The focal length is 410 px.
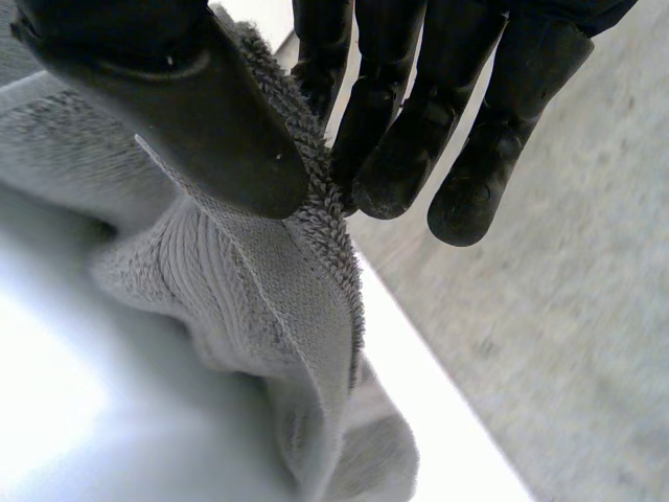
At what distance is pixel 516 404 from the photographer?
21.50 inches

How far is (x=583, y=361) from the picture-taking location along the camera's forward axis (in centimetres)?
51.0

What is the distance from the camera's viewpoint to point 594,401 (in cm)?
49.7

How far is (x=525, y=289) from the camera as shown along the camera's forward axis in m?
0.56

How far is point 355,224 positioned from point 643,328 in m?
0.44

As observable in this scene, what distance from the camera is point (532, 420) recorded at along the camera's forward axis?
531 millimetres

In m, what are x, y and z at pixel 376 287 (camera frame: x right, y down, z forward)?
(0.074, 0.063, 0.661)

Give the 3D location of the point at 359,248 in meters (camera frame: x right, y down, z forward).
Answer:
(0.050, 0.002, 0.733)

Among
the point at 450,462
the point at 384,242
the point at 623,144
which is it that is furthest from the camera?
the point at 384,242

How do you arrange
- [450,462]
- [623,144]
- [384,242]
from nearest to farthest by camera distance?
1. [450,462]
2. [623,144]
3. [384,242]

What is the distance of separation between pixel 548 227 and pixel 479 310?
148 mm

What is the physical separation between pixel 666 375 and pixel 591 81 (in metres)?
0.39

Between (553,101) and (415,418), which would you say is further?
(553,101)

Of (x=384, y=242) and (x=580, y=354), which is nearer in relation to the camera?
(x=580, y=354)

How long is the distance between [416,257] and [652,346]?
1.051 feet

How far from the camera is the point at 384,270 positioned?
0.70m

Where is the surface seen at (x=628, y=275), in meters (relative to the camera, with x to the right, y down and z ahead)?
(0.364, 0.034, 0.499)

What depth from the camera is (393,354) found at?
526mm

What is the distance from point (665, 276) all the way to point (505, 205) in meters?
0.21

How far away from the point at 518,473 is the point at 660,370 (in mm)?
211

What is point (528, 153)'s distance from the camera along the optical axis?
0.59m

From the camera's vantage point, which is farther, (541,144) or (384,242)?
(384,242)

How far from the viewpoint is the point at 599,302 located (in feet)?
1.68
